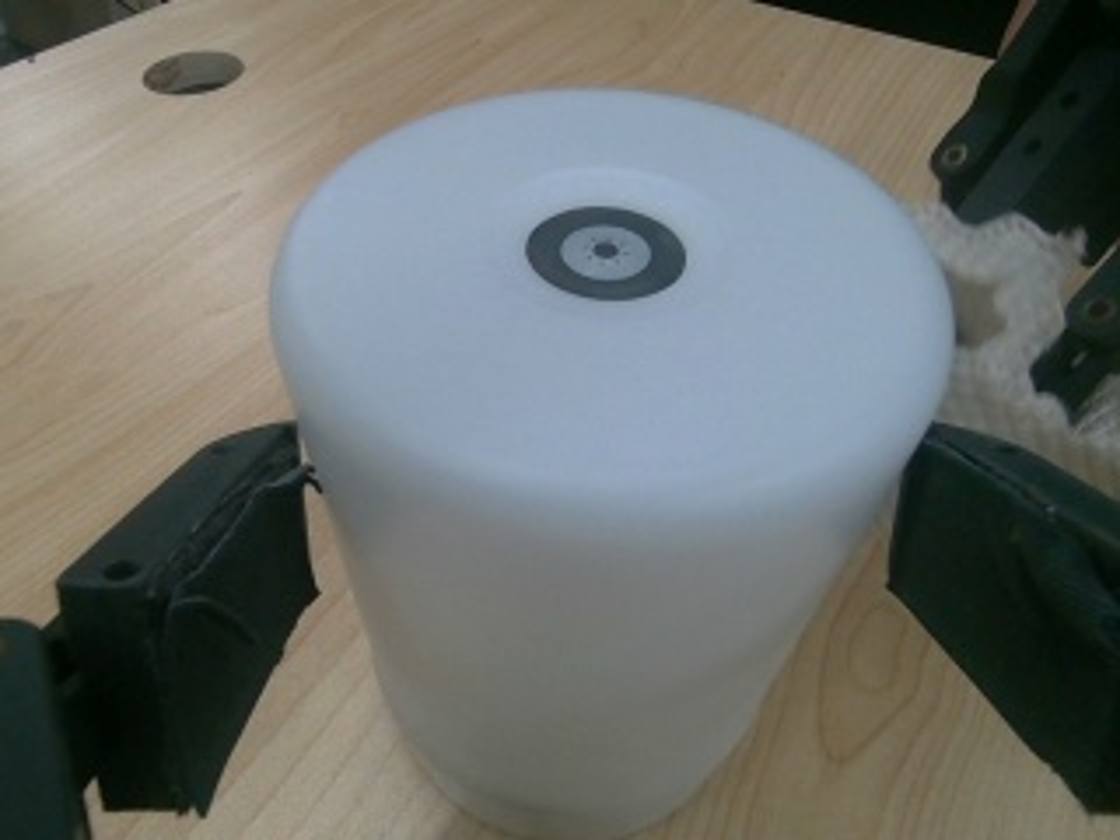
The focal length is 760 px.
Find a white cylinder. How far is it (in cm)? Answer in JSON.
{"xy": [610, 460], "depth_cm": 6.4}
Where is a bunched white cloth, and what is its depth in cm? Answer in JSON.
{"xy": [1023, 323], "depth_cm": 13.5}
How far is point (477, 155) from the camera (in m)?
0.089
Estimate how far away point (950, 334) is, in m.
0.075
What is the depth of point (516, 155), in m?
0.089
